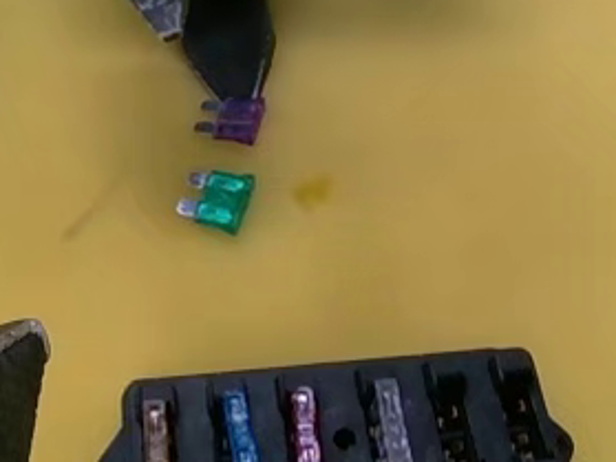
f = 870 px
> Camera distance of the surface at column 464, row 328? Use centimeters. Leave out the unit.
22.4
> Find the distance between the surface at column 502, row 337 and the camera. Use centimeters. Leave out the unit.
22.4
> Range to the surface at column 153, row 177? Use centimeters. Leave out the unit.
23.9
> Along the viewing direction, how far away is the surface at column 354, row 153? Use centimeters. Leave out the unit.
25.0
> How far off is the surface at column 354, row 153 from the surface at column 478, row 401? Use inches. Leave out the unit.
3.5
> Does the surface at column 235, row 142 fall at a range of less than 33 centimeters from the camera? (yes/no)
Yes.
